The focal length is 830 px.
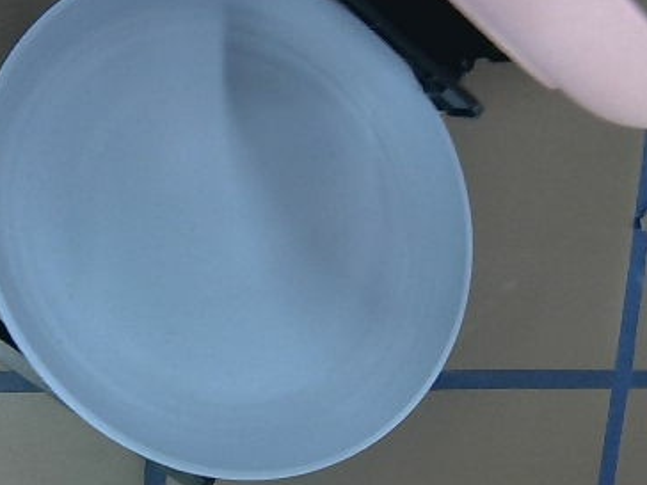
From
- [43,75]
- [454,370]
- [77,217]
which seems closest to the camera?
[43,75]

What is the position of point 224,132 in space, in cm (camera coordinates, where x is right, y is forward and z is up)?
(-4.1, 34.7, 4.6)

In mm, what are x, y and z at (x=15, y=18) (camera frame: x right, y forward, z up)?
(-125, 332, 91)

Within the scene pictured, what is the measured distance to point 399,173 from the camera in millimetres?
353

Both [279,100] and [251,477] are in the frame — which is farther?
[279,100]

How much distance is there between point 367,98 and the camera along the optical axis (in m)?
0.346

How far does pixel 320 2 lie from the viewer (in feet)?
1.053

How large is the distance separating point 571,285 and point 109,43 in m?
0.253

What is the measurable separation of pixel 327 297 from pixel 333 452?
0.071m

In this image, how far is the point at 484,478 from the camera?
42.8 centimetres

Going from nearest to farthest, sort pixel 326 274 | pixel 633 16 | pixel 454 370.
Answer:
pixel 633 16
pixel 326 274
pixel 454 370

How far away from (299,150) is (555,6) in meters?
0.163

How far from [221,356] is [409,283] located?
86 mm

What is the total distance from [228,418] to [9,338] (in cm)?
9.2

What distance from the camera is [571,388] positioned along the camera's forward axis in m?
0.435

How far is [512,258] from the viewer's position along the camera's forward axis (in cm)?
41.4

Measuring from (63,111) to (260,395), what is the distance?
0.461 feet

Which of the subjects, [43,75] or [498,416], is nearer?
[43,75]

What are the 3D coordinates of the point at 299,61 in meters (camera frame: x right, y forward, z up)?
(-0.010, 0.343, 0.074)

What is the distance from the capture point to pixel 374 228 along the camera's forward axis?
0.361 meters

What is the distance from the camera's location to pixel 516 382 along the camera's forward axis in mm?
425

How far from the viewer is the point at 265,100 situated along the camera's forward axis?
34.9cm
